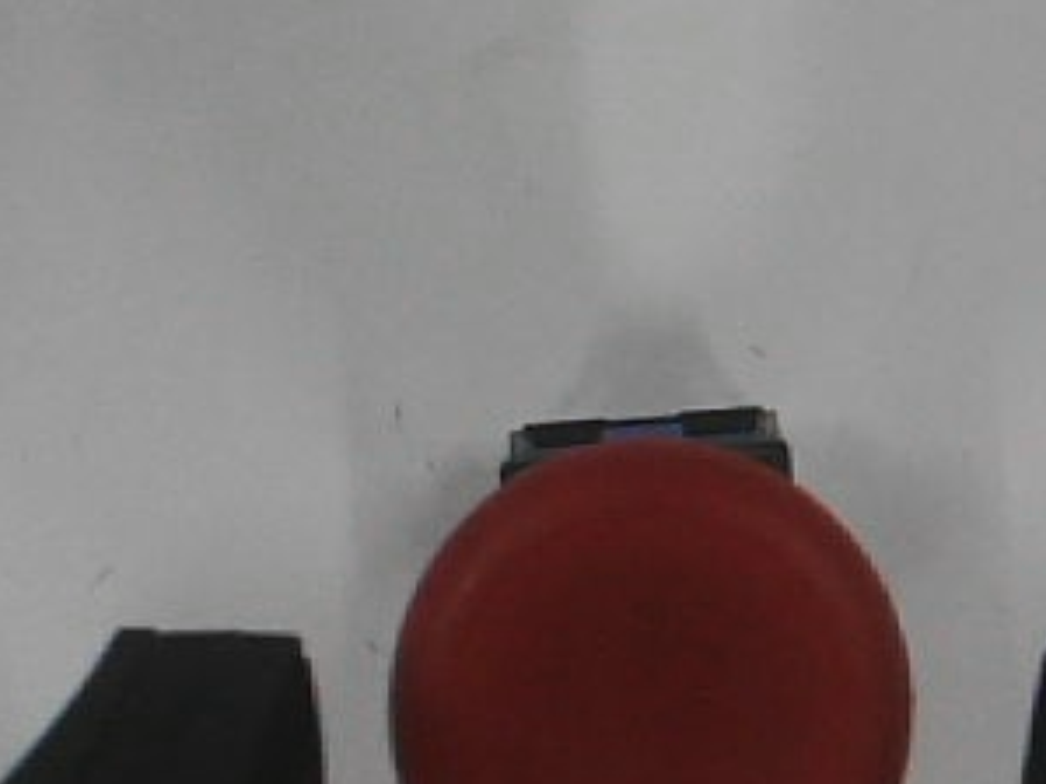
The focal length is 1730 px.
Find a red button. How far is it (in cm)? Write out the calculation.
Location: (648, 663)
Edges: (393, 707), (907, 707)
Size in the image = 907 − 393 = 514 px
Physical size ≈ 3.8 cm
Distance = focal length × physical size ÷ size in the image = 1730 × 3.8 ÷ 514 = 12.8 cm
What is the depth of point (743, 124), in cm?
20.5
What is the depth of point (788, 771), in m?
0.127
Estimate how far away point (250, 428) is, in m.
0.202
